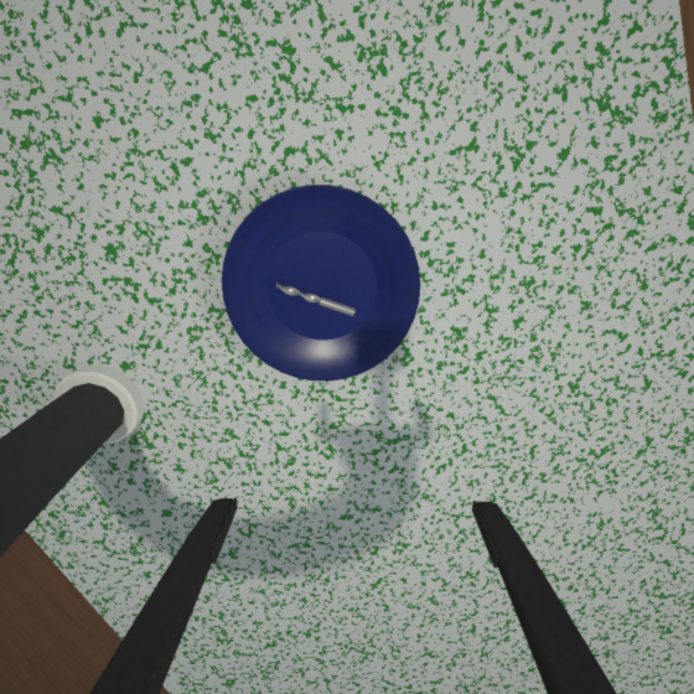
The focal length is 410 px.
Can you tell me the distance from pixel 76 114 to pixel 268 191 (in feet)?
0.59

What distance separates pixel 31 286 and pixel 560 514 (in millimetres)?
669

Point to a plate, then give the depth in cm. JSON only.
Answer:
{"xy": [326, 263], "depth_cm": 41.1}

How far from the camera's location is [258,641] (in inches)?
23.73

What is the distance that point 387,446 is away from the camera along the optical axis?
0.49 metres

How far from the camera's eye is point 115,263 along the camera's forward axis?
0.41 metres

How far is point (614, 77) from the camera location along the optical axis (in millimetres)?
361

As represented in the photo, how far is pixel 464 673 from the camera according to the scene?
63.0cm

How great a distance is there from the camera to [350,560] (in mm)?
551

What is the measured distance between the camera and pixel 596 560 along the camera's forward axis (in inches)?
21.81

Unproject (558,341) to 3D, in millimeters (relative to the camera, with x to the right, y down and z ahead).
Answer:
(230, -6, 446)

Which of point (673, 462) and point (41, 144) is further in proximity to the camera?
point (673, 462)

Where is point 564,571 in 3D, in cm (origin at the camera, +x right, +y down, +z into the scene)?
(29.8, 30.8, 56.0)

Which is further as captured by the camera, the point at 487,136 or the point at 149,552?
the point at 149,552

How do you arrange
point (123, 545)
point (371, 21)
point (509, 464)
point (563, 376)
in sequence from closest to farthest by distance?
point (371, 21)
point (563, 376)
point (509, 464)
point (123, 545)

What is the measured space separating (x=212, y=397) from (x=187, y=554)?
1.202 feet

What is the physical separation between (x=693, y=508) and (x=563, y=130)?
0.50 metres

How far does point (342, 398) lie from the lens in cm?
46.8
